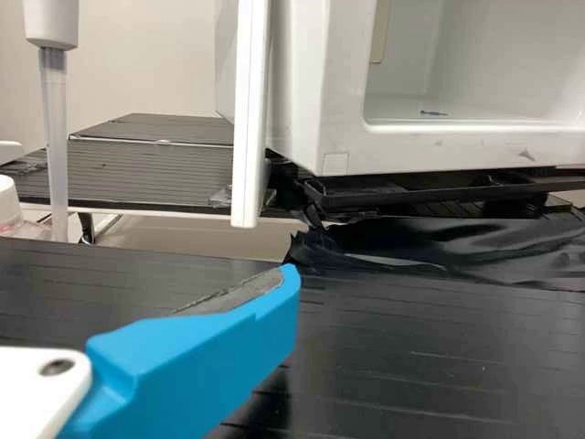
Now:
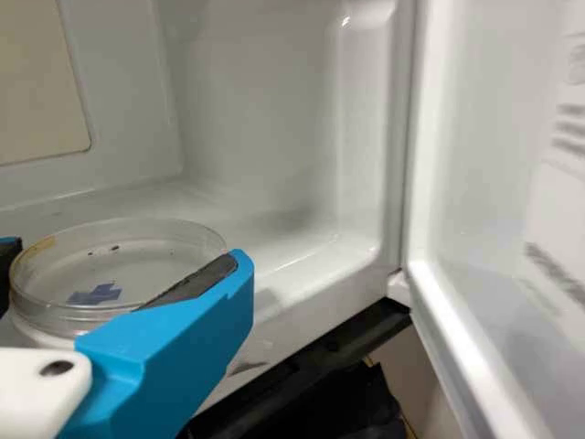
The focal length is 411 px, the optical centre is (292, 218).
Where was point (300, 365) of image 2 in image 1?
[525, 172]
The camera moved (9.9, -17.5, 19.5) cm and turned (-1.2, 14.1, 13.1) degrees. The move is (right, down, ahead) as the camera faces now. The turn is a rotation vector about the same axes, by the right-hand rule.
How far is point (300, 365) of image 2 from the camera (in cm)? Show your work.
Same point in image 1: (525, 172)
Lens distortion: small
Without the rotation = (525, 172) rotated by (1.2, -14.1, -13.1) degrees = (392, 132)
Shift in y = 132 − 365 = -233 px
Pixels from centre = 132 − 218 = -86 px
Depth = (focal length × move down − pixels from centre × move ahead) / shift = (411 × (-17.5) − (-86) × 19.5) / (-233) = (-7192.5 − (-1677)) / (-233) = -5515.5 / (-233) = 23.7 cm
